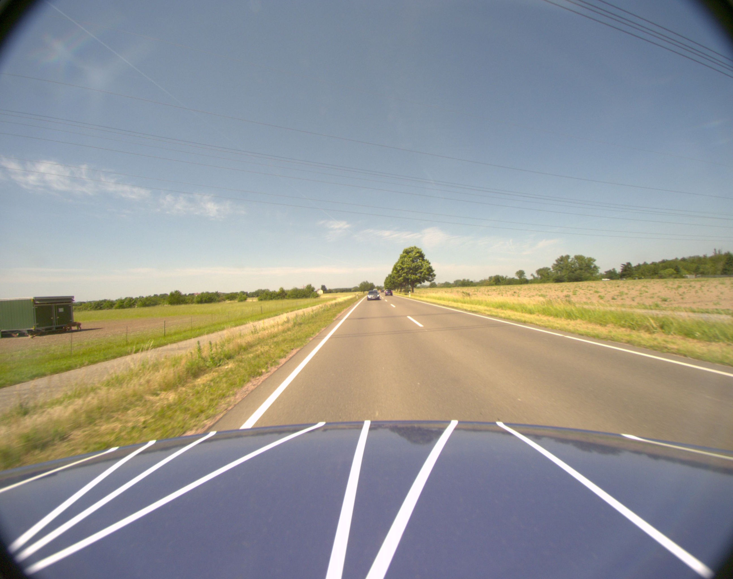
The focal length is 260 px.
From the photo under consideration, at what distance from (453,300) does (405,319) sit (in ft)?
45.0

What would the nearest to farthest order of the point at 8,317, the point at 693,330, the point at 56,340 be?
the point at 693,330
the point at 56,340
the point at 8,317

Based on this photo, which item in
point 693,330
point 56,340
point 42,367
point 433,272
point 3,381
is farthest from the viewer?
point 433,272

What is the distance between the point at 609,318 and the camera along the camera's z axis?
9426 millimetres

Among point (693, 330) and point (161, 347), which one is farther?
point (161, 347)

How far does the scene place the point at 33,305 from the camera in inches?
877

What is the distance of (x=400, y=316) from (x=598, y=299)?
25.4 metres

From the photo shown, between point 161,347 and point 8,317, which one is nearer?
point 161,347

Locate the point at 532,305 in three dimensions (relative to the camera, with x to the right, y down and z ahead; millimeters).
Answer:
(9954, 781, 15601)

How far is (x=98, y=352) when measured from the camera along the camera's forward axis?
41.9 feet

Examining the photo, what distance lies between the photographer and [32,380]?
8.45m

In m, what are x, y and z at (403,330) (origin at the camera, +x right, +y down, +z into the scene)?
(1.46, 1.52, 10.40)

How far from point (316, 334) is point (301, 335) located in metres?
0.59

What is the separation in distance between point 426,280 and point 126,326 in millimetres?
50847

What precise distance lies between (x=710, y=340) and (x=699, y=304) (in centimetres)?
1951

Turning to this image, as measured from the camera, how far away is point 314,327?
1216cm

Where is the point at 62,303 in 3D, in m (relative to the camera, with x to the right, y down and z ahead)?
(-29.02, 1.05, 24.44)

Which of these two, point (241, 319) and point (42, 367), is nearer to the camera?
point (42, 367)

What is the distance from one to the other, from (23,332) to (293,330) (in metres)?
30.4

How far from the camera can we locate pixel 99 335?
69.7 feet

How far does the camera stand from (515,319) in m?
12.1

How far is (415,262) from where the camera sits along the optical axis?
2225 inches

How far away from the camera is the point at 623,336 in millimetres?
7663
